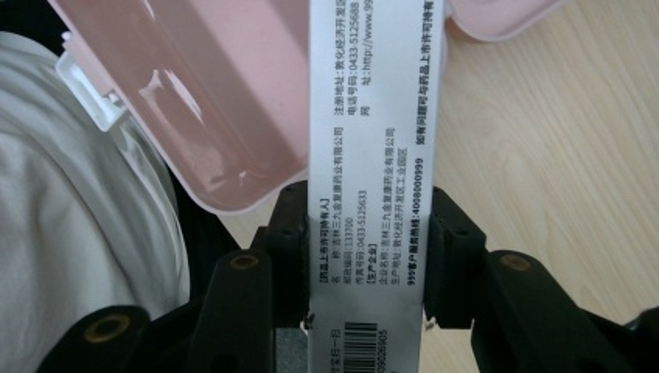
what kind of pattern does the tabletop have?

it has a pale wood grain pattern.

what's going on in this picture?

a black gripper is holding a slim carton with chinese text in front of a pink plastic box on a light wooden surface.

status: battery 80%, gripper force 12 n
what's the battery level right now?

the battery is at 80%.

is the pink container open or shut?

it's open, so you can see inside it.

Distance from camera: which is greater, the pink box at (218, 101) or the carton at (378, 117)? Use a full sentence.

Between the pink box at (218, 101) and the carton at (378, 117), the greater distance from the camera belongs to the pink box.

